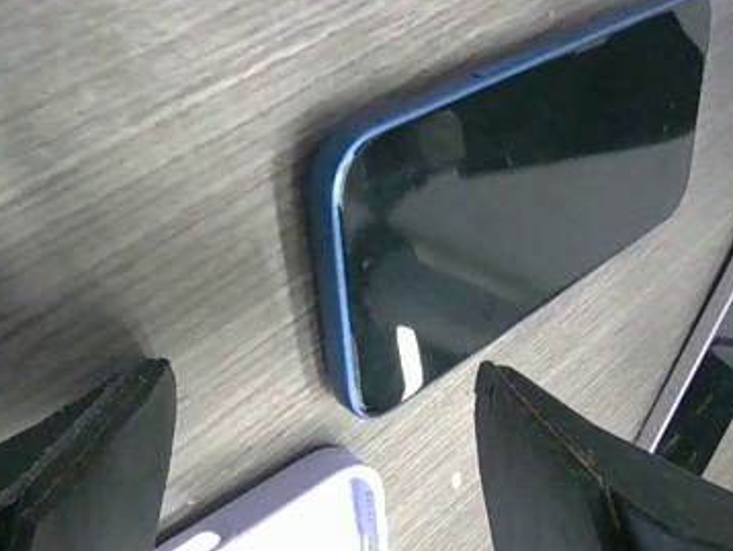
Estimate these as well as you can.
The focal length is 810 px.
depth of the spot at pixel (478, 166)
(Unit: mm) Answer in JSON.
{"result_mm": 184}
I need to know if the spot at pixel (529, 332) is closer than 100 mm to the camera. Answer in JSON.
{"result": false}
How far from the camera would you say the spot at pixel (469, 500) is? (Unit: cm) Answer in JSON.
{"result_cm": 25.0}
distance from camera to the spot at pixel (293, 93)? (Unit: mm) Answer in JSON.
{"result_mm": 152}
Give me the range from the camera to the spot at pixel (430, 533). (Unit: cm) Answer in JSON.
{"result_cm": 24.1}
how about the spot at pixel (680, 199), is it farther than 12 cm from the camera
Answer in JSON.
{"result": true}
